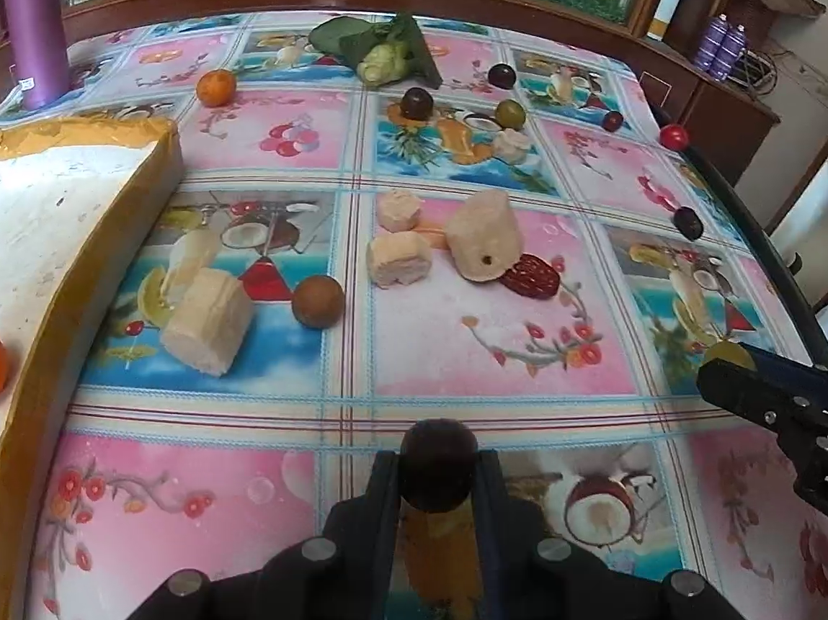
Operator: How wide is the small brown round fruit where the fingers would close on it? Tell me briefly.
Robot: Somewhere near 2.2 cm.
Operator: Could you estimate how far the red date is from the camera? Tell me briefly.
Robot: Around 20.5 cm.
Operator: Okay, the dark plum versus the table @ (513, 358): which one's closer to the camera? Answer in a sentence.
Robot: The dark plum is in front.
